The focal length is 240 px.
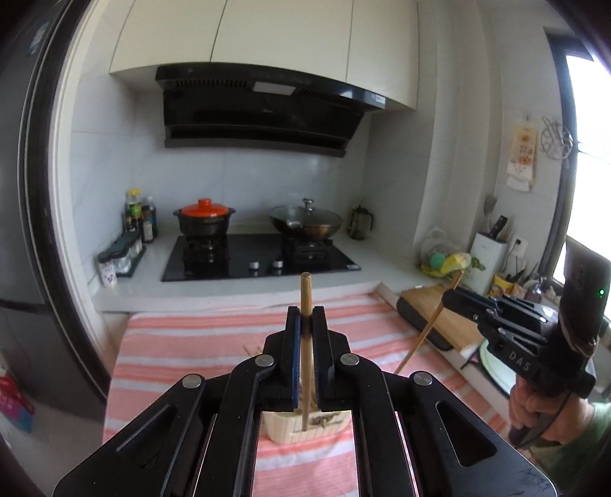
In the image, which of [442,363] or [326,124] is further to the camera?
[326,124]

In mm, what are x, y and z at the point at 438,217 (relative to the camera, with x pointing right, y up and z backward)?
(637, 166, -979)

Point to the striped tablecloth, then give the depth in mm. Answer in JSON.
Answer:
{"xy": [191, 355], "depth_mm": 496}

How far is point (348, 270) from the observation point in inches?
36.46

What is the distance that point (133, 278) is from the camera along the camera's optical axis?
66.0 centimetres

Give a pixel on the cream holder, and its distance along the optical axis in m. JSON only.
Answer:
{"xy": [284, 431], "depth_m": 0.306}

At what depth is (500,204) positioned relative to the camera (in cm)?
81.3

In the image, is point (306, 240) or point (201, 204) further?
point (306, 240)

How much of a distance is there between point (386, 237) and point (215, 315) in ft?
2.92

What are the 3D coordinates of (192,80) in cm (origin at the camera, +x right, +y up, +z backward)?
(-38.1, 58.9, -57.9)

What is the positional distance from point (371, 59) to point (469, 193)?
2.348 feet

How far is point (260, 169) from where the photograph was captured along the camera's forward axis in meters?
1.12

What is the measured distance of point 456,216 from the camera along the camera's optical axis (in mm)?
918

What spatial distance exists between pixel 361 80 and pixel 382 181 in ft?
1.84

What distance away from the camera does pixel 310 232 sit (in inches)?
35.53

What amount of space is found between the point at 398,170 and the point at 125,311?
127.2 cm

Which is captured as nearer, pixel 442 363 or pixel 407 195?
pixel 442 363

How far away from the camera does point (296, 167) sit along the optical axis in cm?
117.5

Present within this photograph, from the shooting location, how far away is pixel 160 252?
86.2 centimetres
